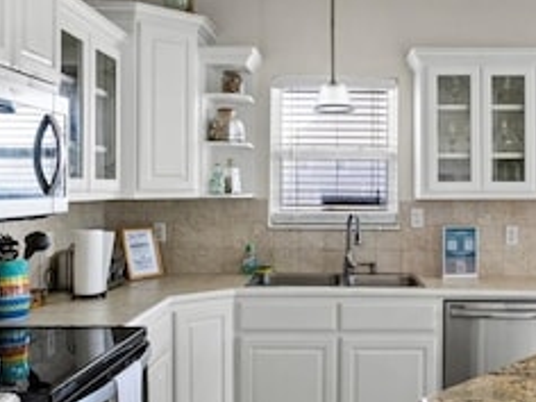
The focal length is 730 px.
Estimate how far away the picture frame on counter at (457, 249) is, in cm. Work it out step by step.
Edges: (460, 225), (460, 278)
Physical size ≈ 28.2 cm
Apparent size = 278 − 225 = 53 px
Depth = focal length × physical size ÷ apparent size = 730 × 28.2 ÷ 53 = 388.4 cm
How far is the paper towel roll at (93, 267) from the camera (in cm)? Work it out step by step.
Edges: (94, 228), (90, 297)
Physical size ≈ 29.5 cm
Apparent size = √((94 − 90)² + (297 − 228)²) = 69 px
Depth = focal length × physical size ÷ apparent size = 730 × 29.5 ÷ 69 = 312.1 cm
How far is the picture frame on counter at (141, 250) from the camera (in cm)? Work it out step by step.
Edges: (137, 227), (146, 278)
Physical size ≈ 26.7 cm
Apparent size = √((146 − 137)² + (278 − 227)²) = 52 px
Depth = focal length × physical size ÷ apparent size = 730 × 26.7 ÷ 52 = 374.8 cm
